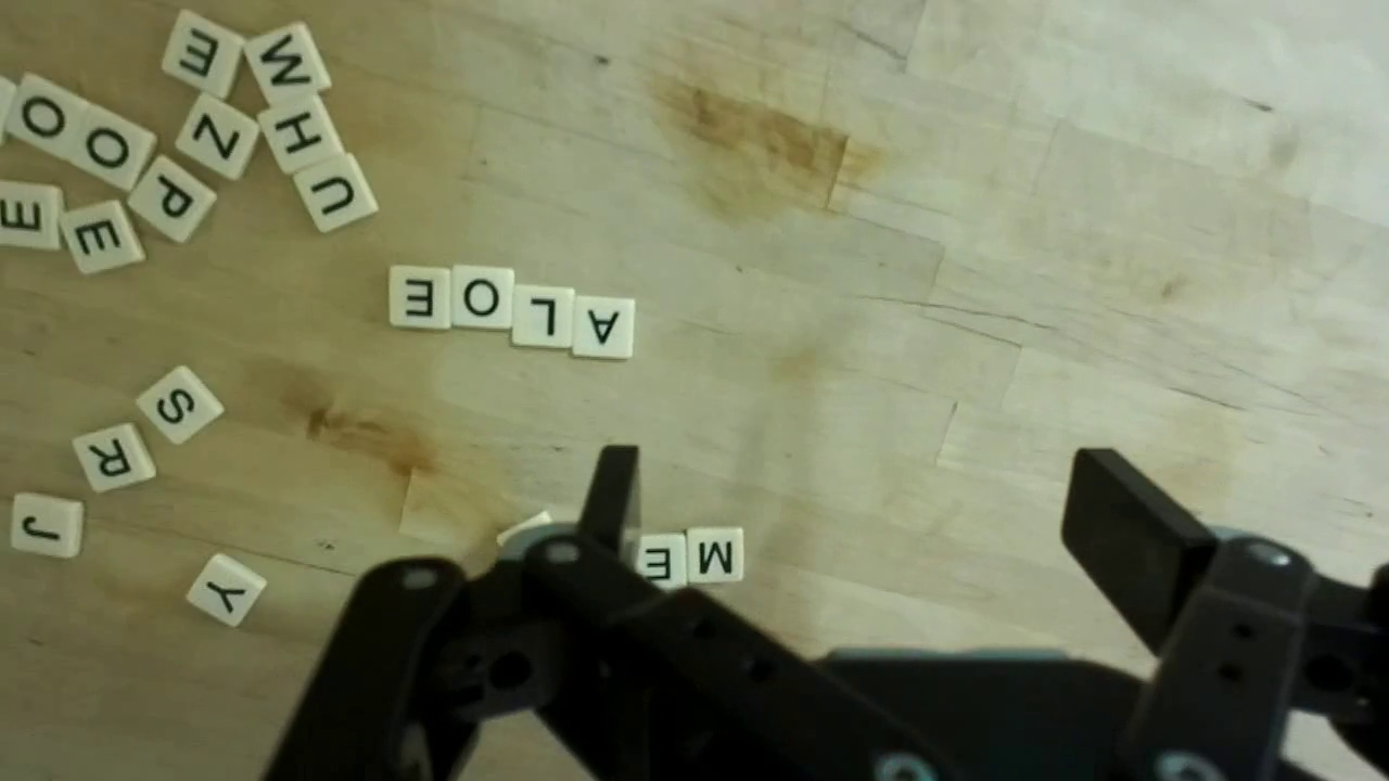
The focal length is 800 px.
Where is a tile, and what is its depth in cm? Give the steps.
Position in the image: (180, 405)
Opposite edges: (155, 426), (204, 385)
Size in the image = √((204 − 155)² + (426 − 385)²) = 64 px
True size ≈ 2.0 cm
Distance = focal length × true size ÷ size in the image = 800 × 2.0 ÷ 64 = 25.0 cm
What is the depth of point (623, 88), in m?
0.24
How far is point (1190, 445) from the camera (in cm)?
26.9
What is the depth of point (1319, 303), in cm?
26.1
